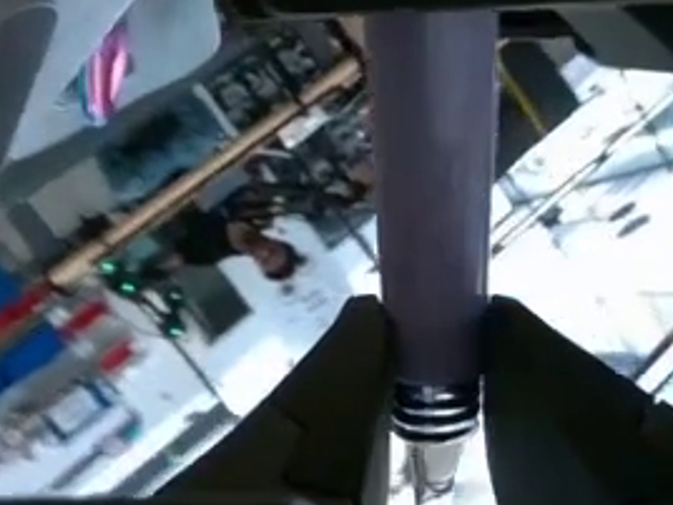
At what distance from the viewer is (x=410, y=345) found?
0.330 ft

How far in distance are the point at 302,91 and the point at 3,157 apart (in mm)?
2403

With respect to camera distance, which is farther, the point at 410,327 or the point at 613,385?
the point at 410,327

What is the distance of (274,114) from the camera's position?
269.5cm

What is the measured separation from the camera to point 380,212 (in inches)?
3.77

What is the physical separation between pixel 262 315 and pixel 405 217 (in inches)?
155.39

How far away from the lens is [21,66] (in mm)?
312

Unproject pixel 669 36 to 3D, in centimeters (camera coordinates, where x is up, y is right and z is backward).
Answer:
(3.5, 5.3, -12.6)

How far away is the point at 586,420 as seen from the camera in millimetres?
74

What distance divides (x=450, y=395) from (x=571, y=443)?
1.14 inches

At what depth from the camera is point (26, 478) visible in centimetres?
492.0

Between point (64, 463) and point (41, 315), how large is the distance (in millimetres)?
870

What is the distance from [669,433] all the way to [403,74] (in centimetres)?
4.5

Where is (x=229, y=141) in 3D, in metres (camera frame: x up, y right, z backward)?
(0.369, -0.350, -2.694)

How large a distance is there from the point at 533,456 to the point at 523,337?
0.013 metres

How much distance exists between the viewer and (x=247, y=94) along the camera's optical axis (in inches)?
115.60

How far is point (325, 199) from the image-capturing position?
11.162ft

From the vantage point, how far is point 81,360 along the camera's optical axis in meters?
4.621

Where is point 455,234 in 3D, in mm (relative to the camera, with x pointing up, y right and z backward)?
(2, 14, -95)
